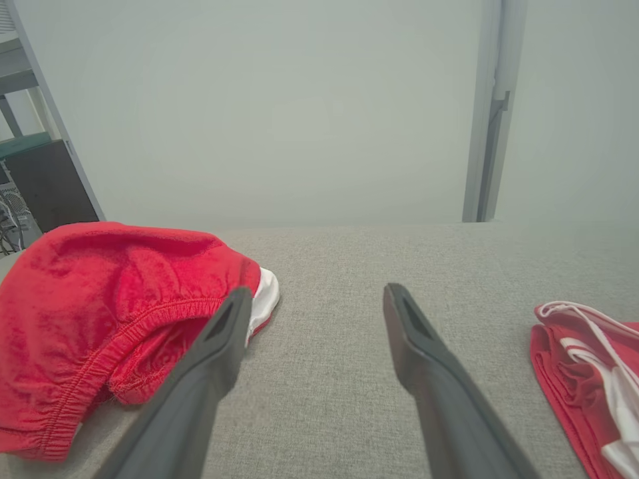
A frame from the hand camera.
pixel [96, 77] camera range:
681 mm.
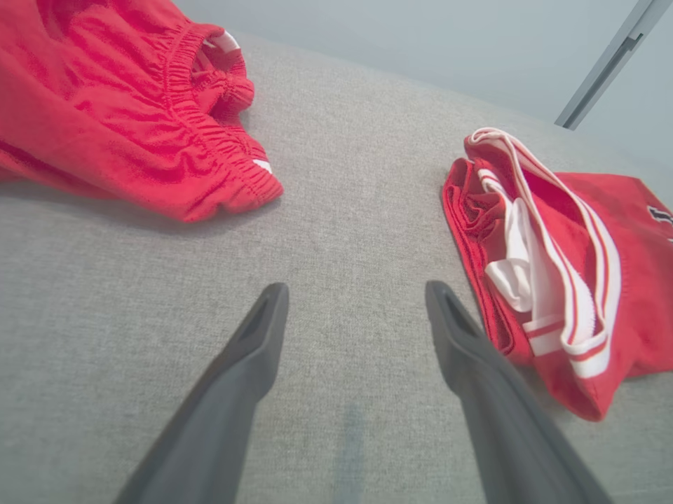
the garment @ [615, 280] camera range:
183 mm.
